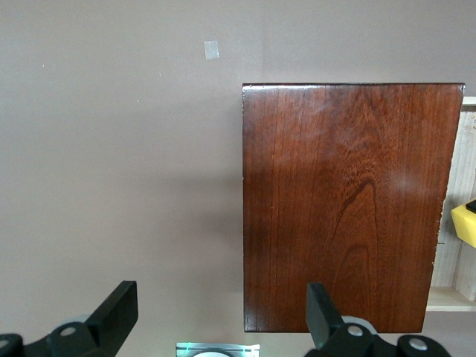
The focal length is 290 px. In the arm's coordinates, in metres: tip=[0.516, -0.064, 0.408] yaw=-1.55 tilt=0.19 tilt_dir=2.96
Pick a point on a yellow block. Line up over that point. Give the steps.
Yellow block: pixel (463, 217)
Spot straight below the gripper: (242, 156)
Error right in the picture: about 0.319 m
Error up in the picture: about -0.060 m
Picture right, in the arm's axes = (cos(yaw), sin(yaw)) = (cos(-1.55), sin(-1.55)) = (0.021, -1.000)
Picture up, in the arm's axes = (-sin(yaw), cos(yaw)) = (1.000, 0.021)
Move = error right * picture right + error up * picture up = 0.319 * (0.021, -1.000) + (-0.060) * (1.000, 0.021) = (-0.053, -0.320) m
New position = tip + move = (0.516, -0.064) + (-0.053, -0.320) = (0.463, -0.384) m
Length of the move = sqrt((-0.053)^2 + (-0.320)^2) = 0.324 m
Lined up to begin with (within 0.02 m)? 0.324 >= 0.02, so no
